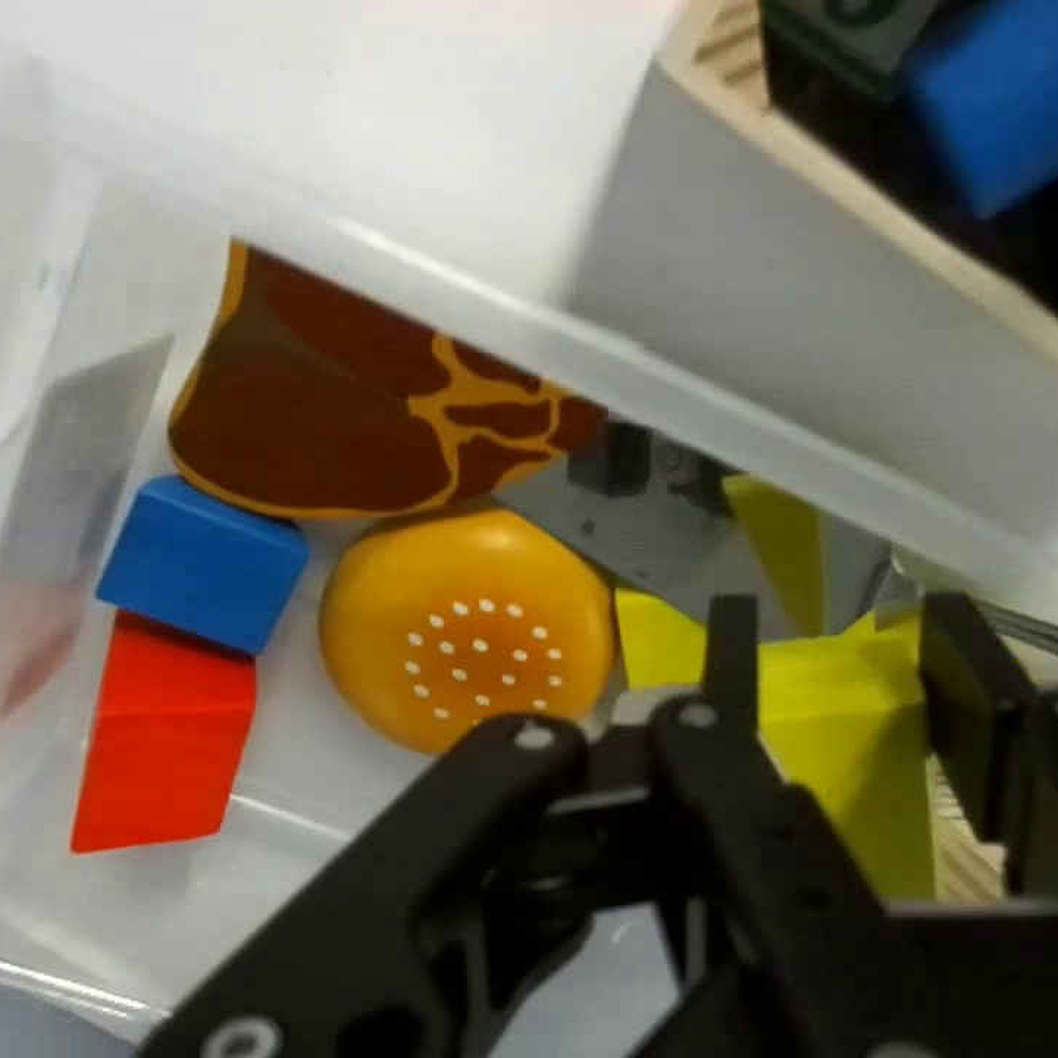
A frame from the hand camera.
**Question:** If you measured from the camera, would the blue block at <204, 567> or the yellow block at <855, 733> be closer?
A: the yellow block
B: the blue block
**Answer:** A

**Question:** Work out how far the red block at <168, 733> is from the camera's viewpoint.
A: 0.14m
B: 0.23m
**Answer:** B

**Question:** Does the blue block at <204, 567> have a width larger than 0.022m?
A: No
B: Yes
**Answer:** B

